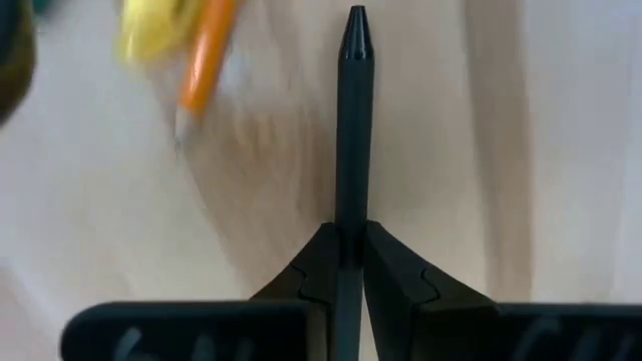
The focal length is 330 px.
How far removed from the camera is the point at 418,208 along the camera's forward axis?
11.0 cm

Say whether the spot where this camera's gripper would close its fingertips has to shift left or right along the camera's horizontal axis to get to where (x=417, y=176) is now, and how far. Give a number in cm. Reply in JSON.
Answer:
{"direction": "right", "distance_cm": 2.1}

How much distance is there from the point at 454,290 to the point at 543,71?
0.071 meters

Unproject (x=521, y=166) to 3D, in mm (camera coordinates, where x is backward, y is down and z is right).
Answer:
(-104, -6, 64)

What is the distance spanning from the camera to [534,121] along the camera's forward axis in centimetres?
9.8

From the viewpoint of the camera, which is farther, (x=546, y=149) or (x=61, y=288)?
(x=61, y=288)

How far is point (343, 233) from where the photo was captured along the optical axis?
10.1 cm

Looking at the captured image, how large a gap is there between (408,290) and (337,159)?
0.044 metres

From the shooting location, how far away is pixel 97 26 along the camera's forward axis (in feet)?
0.300

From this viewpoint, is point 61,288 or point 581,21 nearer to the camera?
point 581,21

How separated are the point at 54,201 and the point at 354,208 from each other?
0.106 m

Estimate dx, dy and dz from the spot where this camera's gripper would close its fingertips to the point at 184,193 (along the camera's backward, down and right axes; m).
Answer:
(-0.001, -0.016, -0.058)

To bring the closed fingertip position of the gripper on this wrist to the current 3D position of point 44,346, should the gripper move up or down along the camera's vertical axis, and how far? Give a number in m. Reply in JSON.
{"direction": "down", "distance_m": 0.053}

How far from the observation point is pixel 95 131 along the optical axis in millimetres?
104

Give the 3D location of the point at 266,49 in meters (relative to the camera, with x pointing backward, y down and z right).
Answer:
(-0.092, -0.038, -0.016)

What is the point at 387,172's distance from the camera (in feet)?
0.347

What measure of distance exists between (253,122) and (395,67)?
0.046 meters

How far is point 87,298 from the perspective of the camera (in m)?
0.131

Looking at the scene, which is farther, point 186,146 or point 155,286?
point 155,286

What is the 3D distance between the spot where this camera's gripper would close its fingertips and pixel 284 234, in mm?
25

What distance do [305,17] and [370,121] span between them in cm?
3.4

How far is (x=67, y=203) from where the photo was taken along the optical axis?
0.374 ft

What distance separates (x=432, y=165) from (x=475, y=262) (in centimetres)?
4.2

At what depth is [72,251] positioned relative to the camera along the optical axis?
12.2cm

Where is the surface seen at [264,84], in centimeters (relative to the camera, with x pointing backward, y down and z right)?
(-9.6, -2.9, -1.7)
